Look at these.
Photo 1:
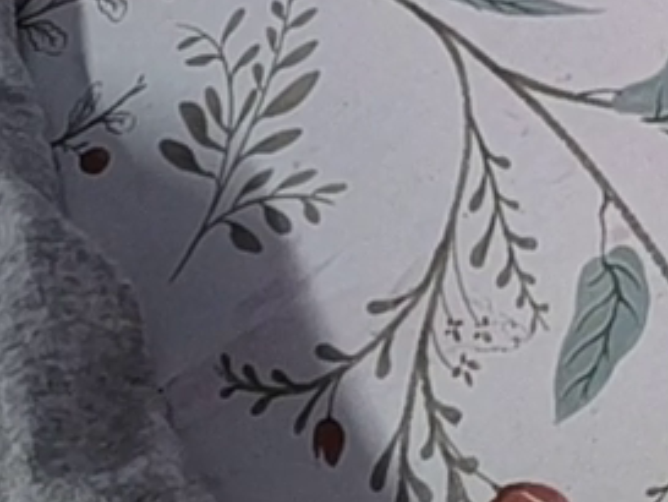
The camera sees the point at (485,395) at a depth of 107mm.
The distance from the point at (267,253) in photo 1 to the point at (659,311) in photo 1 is 60mm.
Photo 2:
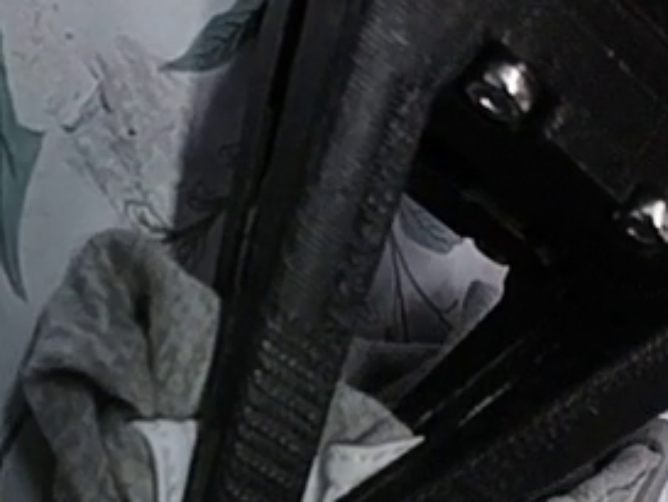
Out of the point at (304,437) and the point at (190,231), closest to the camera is the point at (304,437).
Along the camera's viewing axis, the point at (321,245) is 75mm out.
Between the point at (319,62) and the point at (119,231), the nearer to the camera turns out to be the point at (319,62).
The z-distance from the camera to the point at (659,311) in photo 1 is 100mm.
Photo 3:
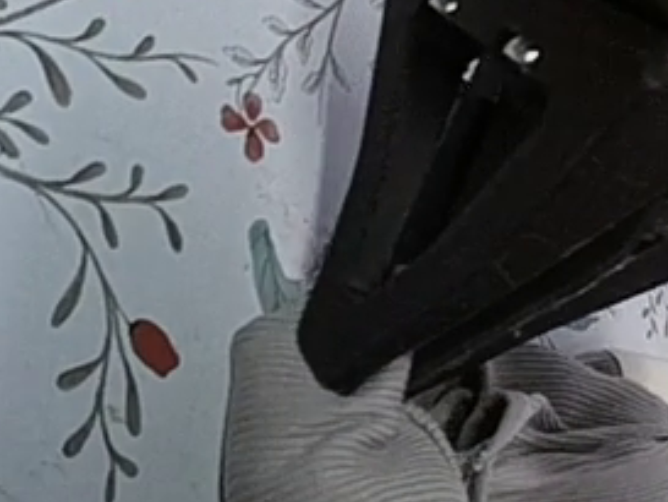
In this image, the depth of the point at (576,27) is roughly 100mm.
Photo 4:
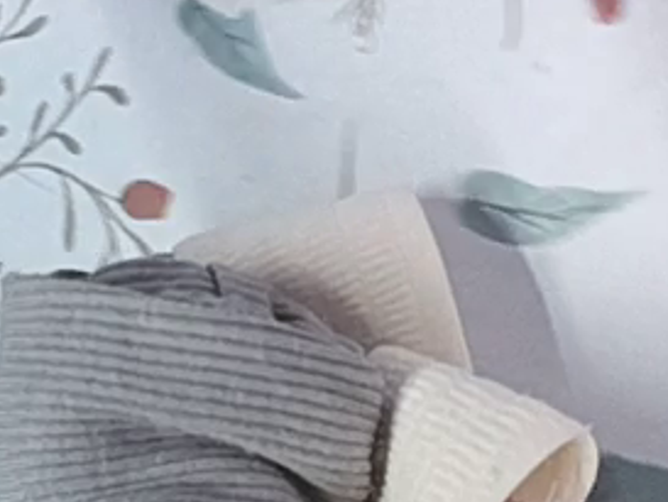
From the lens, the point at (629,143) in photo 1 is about 110mm away.
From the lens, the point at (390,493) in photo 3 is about 127mm away.
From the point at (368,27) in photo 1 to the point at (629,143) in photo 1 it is 49mm.
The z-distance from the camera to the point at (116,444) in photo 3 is 133mm.
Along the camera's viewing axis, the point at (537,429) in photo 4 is 79mm out.
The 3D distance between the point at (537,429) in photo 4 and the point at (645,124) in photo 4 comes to 54mm.
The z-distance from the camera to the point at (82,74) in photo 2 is 102mm.
